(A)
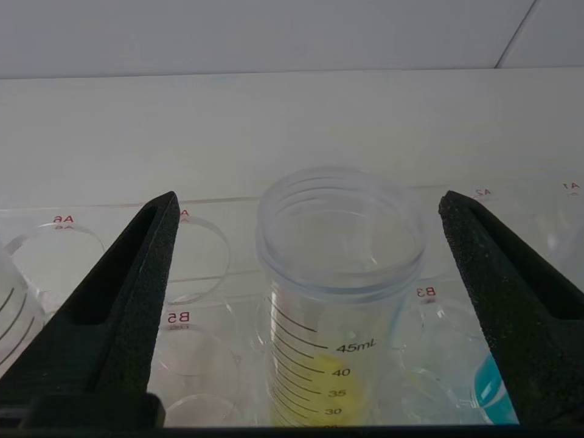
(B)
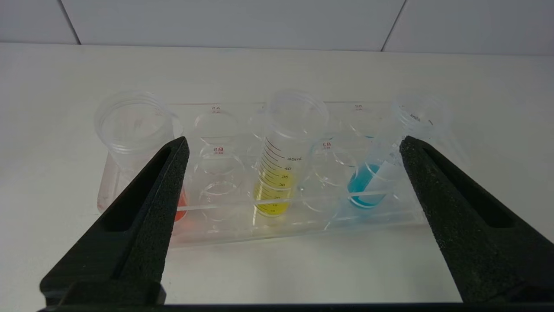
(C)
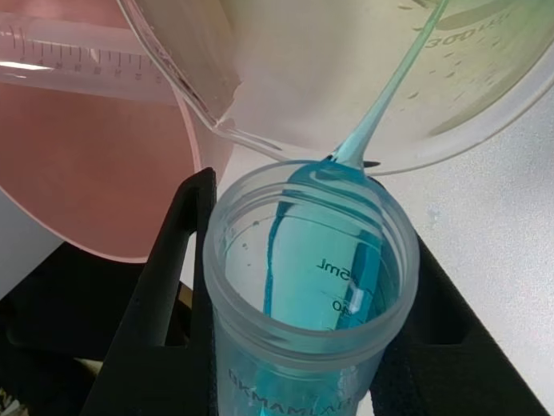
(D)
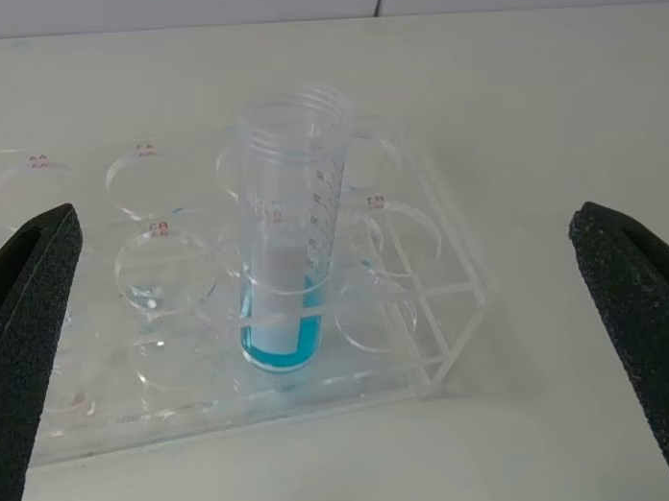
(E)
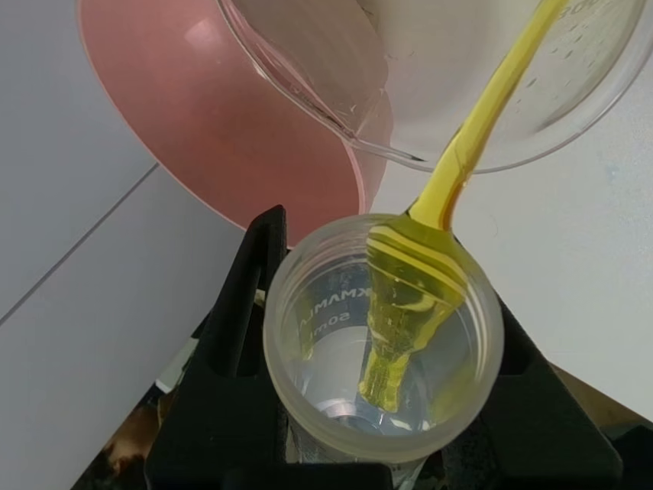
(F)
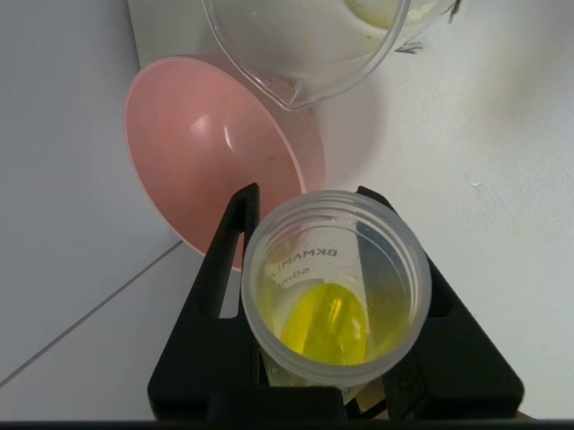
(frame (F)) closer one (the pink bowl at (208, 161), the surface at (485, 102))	the surface at (485, 102)
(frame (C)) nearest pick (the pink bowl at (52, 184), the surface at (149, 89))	the surface at (149, 89)
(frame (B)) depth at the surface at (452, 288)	9 inches
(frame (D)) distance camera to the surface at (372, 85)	15 inches
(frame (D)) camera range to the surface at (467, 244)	12 inches
